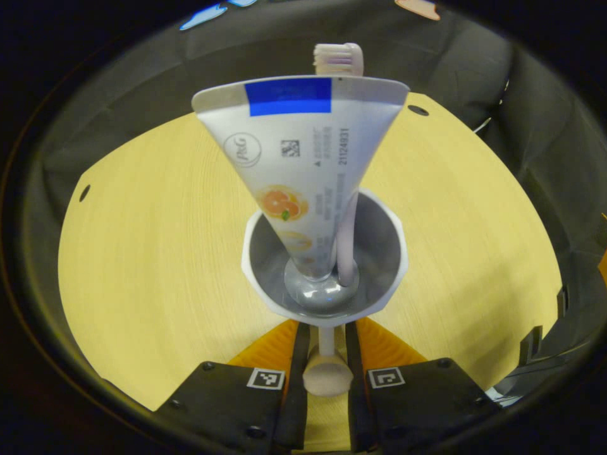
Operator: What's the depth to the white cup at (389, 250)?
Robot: 10.2 cm
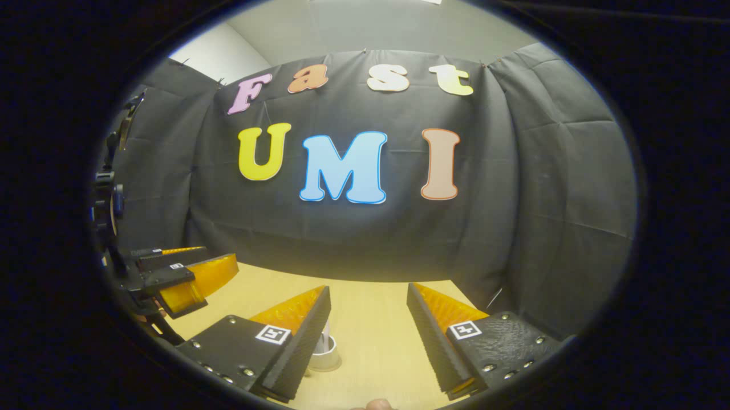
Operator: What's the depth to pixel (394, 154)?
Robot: 65.1 cm
